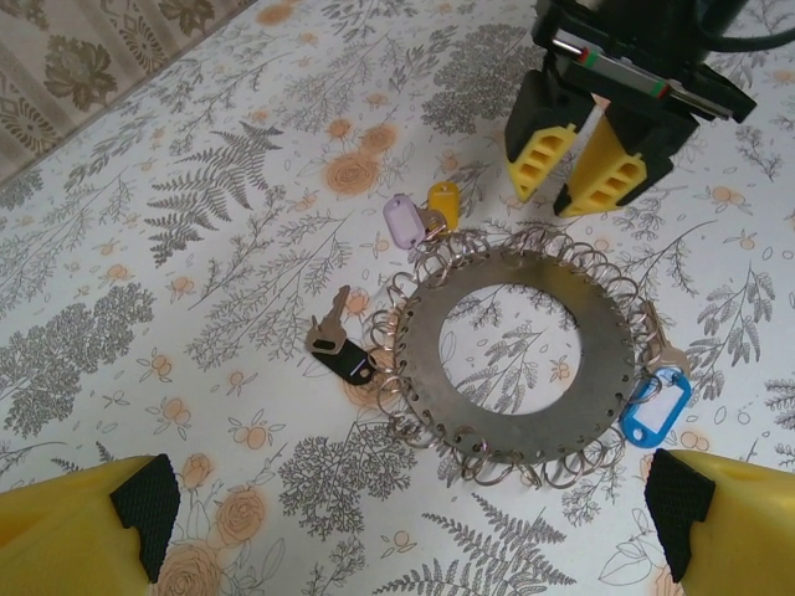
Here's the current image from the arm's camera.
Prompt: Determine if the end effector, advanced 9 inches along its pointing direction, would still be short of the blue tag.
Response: Nope

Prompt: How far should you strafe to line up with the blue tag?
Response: Right by 5.4 inches

